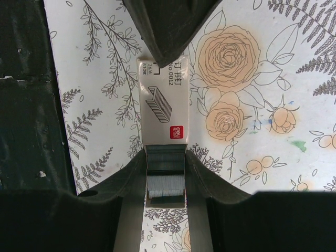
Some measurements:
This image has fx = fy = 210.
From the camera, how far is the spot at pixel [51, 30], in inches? 5.1
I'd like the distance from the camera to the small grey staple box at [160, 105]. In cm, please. 12.5
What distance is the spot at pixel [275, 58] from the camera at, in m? 0.129
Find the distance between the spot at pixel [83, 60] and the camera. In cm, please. 13.4
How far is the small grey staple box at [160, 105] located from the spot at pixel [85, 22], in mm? 70
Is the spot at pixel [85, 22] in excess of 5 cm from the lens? Yep.
